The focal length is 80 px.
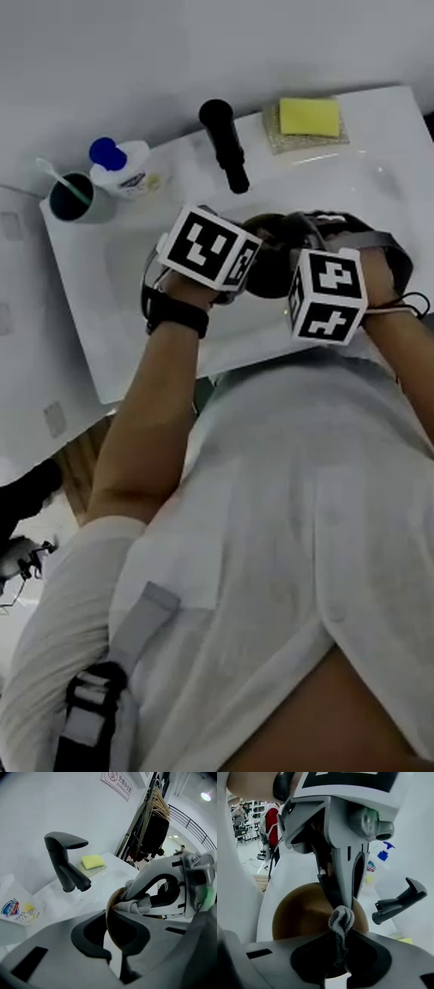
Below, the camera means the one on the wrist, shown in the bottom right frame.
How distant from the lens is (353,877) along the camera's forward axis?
10.1 cm

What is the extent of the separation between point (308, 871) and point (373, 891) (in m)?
0.278

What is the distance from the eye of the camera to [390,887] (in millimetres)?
250

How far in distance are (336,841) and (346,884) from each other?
0.054 meters

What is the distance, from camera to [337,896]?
3.99 inches

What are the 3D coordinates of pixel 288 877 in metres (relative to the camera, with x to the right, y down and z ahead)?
(-0.126, -0.009, 0.273)

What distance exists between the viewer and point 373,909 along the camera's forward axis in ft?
0.780

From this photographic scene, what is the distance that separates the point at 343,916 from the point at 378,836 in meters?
0.113

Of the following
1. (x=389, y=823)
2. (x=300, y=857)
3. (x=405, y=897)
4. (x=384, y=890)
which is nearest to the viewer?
(x=389, y=823)

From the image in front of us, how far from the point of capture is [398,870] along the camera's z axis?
22.2 cm

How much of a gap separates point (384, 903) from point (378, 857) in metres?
0.163

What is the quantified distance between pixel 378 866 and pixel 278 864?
368 mm

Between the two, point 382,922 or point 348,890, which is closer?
point 348,890

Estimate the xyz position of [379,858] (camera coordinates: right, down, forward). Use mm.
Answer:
(167, -74, 210)

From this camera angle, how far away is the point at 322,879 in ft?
0.339

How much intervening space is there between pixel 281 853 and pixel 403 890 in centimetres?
57.5

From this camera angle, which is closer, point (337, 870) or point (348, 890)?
point (337, 870)

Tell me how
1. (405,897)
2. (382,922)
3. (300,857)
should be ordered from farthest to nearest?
(300,857)
(382,922)
(405,897)

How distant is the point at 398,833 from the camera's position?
0.708 ft

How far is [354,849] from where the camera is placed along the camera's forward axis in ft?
0.275

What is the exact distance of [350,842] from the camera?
0.070 metres

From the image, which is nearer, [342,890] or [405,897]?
[342,890]

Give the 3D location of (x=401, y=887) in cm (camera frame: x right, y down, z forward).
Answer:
(27.2, 1.9, 20.5)
